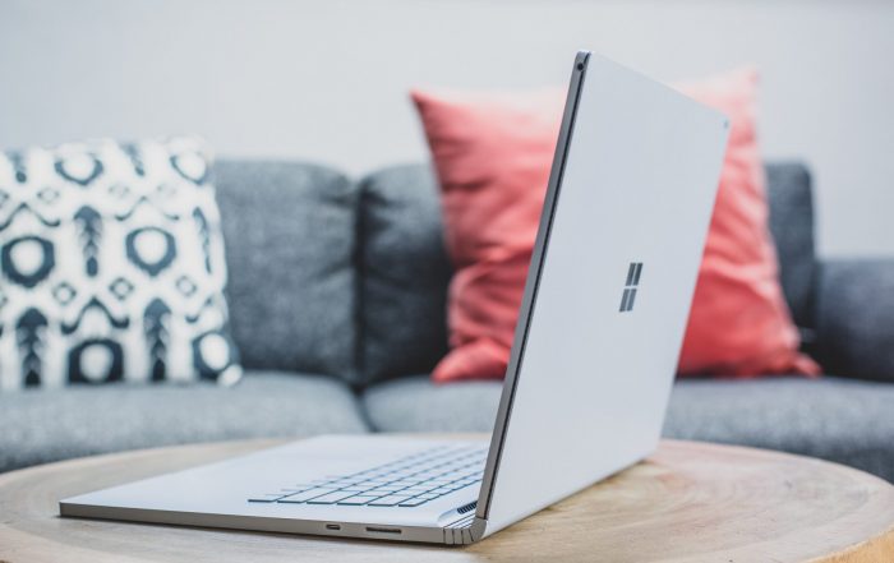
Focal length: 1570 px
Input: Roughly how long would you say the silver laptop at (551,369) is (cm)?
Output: roughly 37.2 cm
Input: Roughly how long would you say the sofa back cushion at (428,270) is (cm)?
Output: roughly 59.9 cm
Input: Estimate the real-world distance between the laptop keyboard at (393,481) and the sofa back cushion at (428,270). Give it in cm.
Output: roughly 104.1 cm
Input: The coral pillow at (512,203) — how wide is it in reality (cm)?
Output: roughly 43.3 cm
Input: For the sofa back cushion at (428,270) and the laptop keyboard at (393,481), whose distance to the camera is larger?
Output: the sofa back cushion
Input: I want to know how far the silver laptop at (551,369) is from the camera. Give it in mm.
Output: roughly 952 mm
